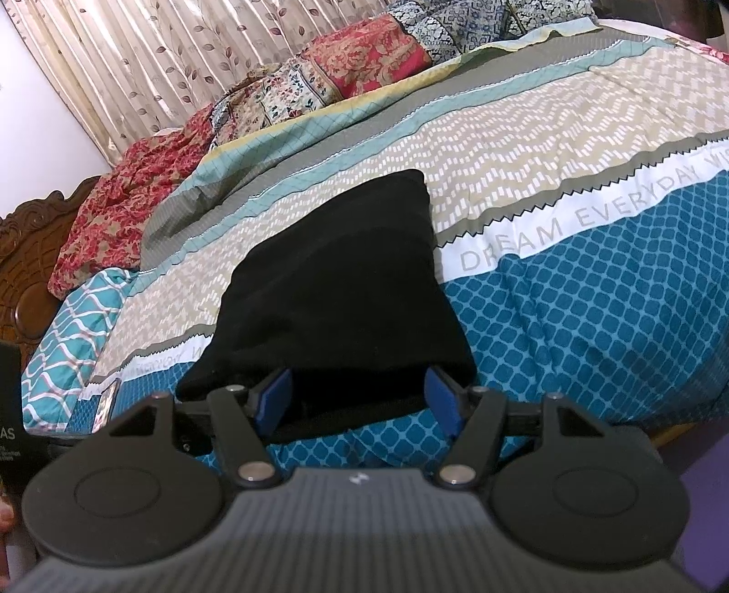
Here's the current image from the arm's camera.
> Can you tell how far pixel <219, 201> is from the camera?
81.2 centimetres from the camera.
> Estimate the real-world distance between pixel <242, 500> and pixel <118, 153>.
Somewhere around 179.0 centimetres.
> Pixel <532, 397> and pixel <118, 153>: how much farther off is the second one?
Pixel <118, 153> is 107.3 centimetres farther back.
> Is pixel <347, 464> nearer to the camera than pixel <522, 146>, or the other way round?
That would be pixel <347, 464>.
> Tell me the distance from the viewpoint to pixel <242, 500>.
Approximately 4.8 centimetres.
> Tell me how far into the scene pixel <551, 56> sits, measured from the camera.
The camera is 43.0 centimetres from pixel <551, 56>.
